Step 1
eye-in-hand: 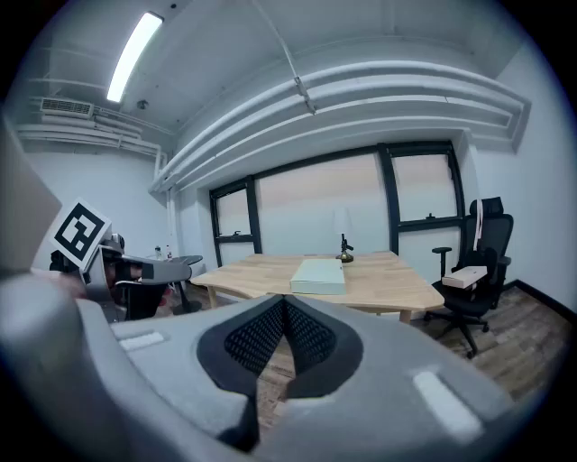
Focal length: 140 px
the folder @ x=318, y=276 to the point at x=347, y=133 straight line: 1.21 meters
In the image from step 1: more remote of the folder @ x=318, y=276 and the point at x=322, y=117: the point at x=322, y=117
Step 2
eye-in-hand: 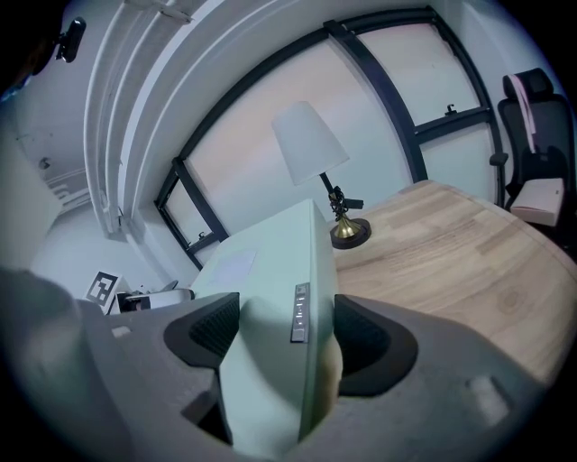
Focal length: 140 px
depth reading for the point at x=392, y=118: 0.52 meters
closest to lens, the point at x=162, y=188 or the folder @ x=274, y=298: the folder @ x=274, y=298
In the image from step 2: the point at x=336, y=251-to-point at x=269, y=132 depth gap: 0.42 meters
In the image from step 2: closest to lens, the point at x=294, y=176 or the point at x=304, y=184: the point at x=294, y=176
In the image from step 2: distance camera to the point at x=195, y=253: 1.70 meters
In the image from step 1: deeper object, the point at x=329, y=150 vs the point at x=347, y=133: the point at x=329, y=150
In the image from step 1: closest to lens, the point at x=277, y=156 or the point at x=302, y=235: the point at x=277, y=156
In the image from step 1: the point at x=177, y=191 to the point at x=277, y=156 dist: 2.13 meters
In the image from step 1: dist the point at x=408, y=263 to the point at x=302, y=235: 1.24 meters
